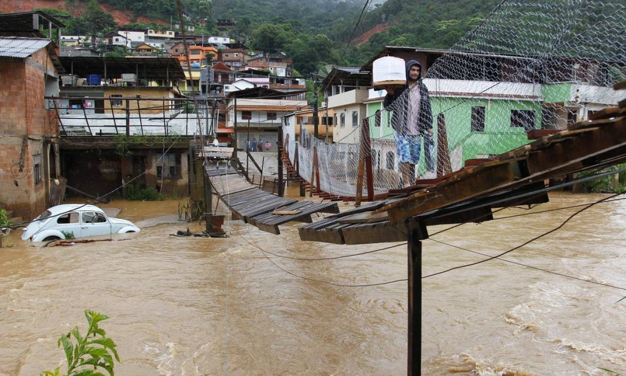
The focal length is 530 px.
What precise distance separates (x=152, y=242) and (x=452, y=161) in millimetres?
6589

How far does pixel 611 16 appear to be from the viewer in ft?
11.5

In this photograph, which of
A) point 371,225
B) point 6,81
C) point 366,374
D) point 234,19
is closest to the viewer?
point 371,225

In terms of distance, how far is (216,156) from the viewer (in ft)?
36.3

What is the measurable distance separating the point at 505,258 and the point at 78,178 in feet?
45.9

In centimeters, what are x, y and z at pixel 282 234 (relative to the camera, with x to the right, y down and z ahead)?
(-73, 112, 1274)

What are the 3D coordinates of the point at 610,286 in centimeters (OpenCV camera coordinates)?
(383, 126, 676)

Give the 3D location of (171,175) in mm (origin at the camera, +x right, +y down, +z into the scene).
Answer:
(-4809, -413, 17938)

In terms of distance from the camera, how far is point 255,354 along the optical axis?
601cm

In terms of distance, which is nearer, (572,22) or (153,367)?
(572,22)

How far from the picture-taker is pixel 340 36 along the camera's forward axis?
4919cm

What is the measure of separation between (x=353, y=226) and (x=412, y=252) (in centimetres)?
60

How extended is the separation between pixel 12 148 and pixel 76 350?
12.3 meters

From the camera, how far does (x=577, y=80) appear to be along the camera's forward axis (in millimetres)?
5719

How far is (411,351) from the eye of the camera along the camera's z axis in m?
3.67

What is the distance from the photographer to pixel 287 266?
965 centimetres

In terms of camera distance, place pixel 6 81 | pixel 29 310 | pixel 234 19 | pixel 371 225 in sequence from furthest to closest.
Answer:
1. pixel 234 19
2. pixel 6 81
3. pixel 29 310
4. pixel 371 225

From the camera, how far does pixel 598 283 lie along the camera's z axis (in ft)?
26.2

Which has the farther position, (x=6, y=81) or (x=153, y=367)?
(x=6, y=81)

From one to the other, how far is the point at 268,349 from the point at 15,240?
27.0 feet

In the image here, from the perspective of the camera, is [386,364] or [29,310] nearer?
[386,364]

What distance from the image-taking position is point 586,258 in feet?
31.6

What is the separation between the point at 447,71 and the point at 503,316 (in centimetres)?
348
